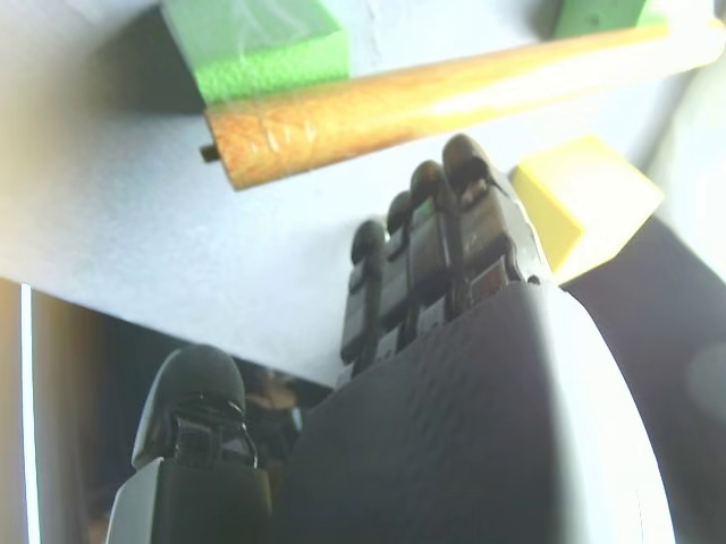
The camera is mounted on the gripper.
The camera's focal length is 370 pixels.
Q1. Depth estimate for pixel <172, 203>, please.
[A] 20 cm [B] 13 cm
A1. A

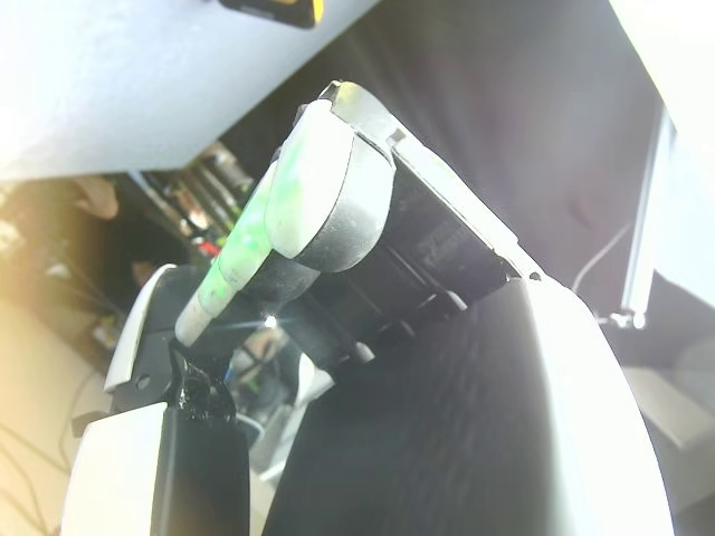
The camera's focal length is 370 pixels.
Q2. Depth estimate for pixel <655, 211>, please.
[A] 40 cm [B] 79 cm [C] 304 cm [D] 155 cm
A2. A

